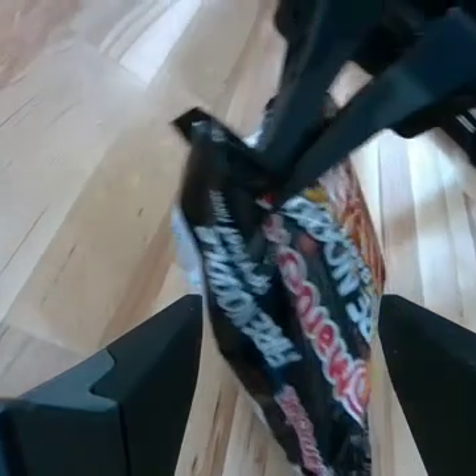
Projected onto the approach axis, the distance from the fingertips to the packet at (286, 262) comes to 2.4 centimeters.
